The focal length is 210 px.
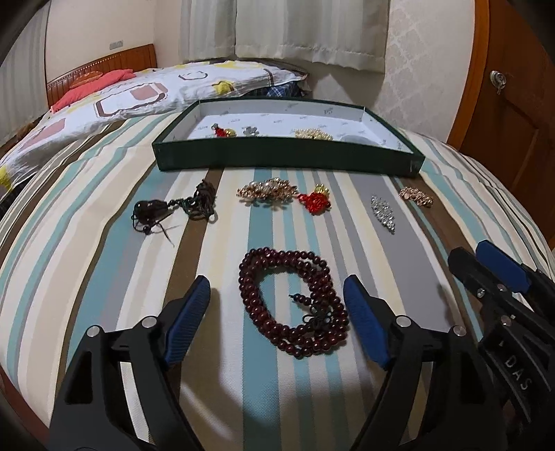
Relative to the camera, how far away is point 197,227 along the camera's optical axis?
6.16 inches

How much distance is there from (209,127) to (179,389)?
337mm

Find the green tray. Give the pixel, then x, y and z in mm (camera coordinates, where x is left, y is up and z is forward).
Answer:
(288, 157), at (-11, 69, 216)

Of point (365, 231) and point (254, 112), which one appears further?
point (254, 112)

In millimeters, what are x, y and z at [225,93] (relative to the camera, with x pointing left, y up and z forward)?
(186, 471, 656)

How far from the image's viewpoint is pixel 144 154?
0.242 m

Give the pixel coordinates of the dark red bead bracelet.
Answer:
(294,305)

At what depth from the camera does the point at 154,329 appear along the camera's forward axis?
6.3 cm

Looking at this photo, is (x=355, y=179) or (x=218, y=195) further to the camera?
(x=355, y=179)

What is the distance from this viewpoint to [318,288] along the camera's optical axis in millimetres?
119

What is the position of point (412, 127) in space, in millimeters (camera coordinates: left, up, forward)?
(-561, 398, 691)

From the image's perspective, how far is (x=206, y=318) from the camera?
0.108 meters

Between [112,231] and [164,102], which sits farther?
[164,102]

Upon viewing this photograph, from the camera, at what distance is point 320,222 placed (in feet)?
0.554

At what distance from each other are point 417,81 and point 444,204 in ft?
2.384

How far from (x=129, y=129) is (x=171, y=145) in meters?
0.251

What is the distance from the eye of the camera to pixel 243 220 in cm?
16.5

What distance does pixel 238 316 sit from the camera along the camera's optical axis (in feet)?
0.365

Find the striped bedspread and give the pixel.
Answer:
[86,243]
